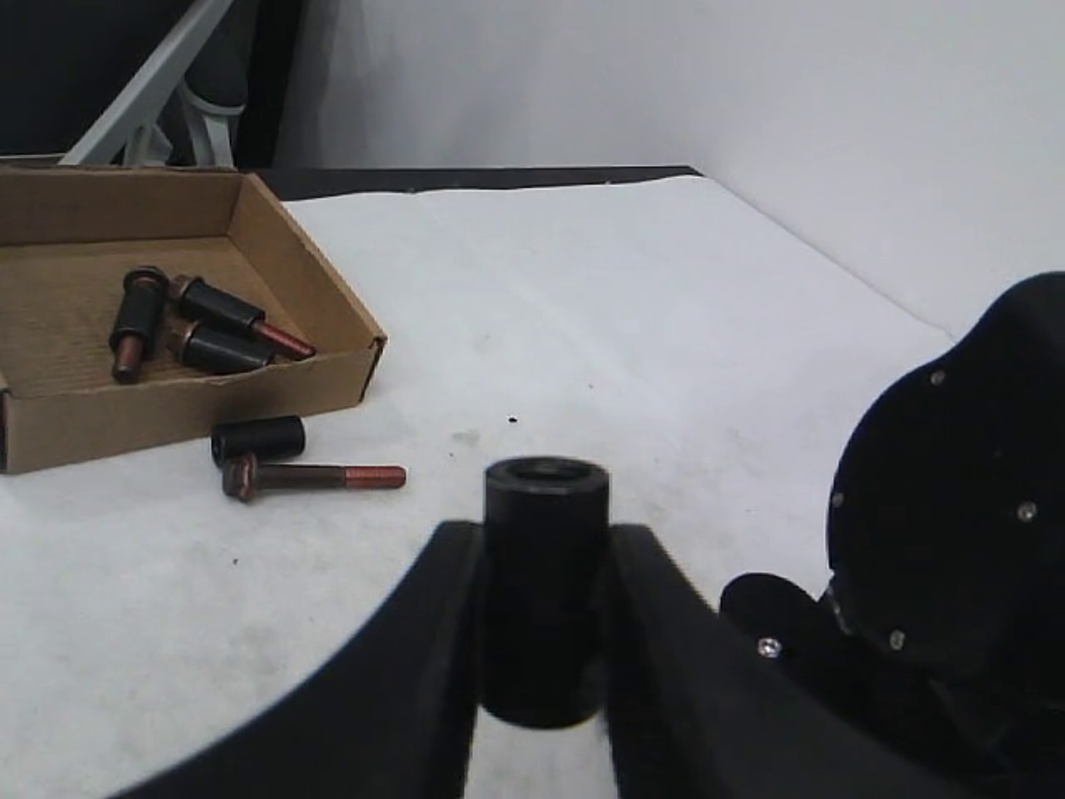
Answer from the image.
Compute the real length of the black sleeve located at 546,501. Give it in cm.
3.6 centimeters.

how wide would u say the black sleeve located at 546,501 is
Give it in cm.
1.5 centimeters.

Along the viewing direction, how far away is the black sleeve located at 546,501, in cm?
10.6 centimeters.

